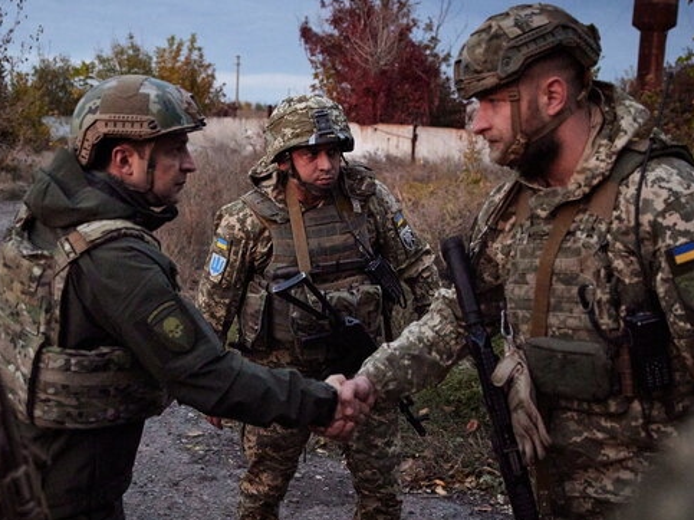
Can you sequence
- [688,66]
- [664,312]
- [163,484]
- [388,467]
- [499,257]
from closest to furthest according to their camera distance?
[664,312]
[499,257]
[388,467]
[163,484]
[688,66]

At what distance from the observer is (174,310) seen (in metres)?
2.65

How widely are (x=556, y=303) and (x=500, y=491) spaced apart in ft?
8.69

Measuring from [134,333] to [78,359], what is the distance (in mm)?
225

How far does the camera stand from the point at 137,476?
5.41m

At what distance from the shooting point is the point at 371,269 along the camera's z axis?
4.33 m

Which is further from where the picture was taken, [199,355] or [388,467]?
[388,467]

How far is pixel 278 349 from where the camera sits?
4.26m

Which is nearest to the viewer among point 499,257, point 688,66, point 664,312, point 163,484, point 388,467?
point 664,312

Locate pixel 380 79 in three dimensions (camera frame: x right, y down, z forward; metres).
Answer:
(0.99, -5.52, 26.54)

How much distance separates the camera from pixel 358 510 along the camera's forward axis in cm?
408

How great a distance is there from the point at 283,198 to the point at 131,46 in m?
30.2

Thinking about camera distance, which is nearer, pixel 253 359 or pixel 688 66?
pixel 253 359

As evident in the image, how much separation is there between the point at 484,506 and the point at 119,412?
9.59 feet

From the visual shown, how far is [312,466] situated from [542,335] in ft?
10.0

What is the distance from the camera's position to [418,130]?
24.7m

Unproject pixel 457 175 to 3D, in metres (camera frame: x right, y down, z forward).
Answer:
(1.87, -1.43, 14.90)

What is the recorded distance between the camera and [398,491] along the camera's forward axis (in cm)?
406

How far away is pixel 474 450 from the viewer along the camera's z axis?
563 centimetres

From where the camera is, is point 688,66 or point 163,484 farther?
point 688,66

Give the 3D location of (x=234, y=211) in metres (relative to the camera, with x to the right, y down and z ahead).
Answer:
(-0.57, -0.24, 4.33)

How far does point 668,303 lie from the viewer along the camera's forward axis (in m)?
2.62

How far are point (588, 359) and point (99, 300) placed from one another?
153cm
